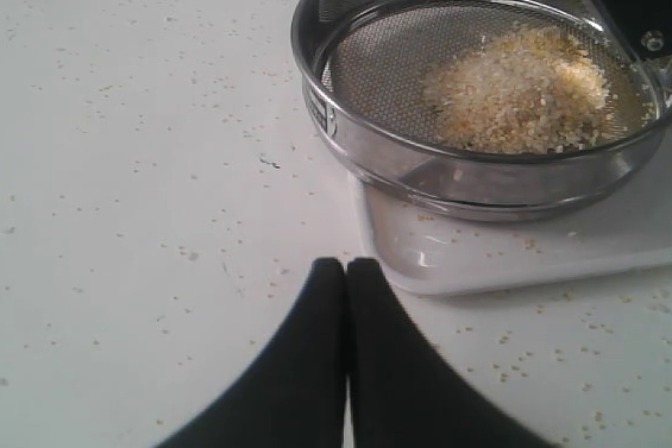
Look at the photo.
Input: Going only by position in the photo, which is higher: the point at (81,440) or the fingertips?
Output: In the photo, the fingertips appear higher than the point at (81,440).
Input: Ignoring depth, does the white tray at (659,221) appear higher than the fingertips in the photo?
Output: Yes.
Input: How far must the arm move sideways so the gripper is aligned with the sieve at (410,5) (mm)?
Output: About 49 millimetres to the right, I think.
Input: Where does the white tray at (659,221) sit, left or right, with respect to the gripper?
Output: The white tray at (659,221)? right.
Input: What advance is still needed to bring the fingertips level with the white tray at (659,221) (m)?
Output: It's 0.152 metres.
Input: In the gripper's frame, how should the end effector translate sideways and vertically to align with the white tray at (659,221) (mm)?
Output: Move 153 millimetres to the right and 62 millimetres down.
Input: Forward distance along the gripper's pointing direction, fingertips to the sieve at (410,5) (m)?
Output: Looks like 0.305 metres.
